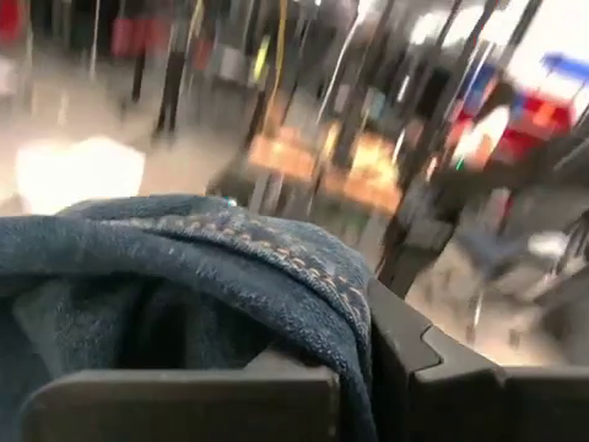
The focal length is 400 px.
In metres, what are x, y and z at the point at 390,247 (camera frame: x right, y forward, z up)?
(0.142, 0.578, -0.039)

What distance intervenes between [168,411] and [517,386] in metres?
0.03

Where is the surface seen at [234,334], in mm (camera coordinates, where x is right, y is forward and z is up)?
(-12, 79, -23)

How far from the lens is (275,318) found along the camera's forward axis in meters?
0.06

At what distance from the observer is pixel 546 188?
0.35m

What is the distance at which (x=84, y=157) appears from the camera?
3.01 m

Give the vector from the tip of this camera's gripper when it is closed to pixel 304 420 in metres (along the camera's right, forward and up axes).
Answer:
(-0.014, -0.073, 0.002)

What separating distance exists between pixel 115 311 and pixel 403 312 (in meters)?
0.06

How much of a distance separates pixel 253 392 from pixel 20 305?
73 mm

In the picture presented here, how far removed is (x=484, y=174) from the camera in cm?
43.4

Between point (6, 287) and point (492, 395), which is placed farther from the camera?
point (6, 287)

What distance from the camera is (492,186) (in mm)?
421

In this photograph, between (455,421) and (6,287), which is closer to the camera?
(455,421)

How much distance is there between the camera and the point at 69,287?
83 millimetres

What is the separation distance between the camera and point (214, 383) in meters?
0.04

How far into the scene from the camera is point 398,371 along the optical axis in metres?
0.06

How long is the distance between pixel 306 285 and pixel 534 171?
372 millimetres

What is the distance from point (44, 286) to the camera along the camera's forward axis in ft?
0.27

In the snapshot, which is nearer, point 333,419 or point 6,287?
point 333,419

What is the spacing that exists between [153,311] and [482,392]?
68mm

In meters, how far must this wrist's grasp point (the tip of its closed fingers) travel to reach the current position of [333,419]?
0.07

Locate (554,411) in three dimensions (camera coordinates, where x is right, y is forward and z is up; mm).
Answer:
(23, 34, -17)
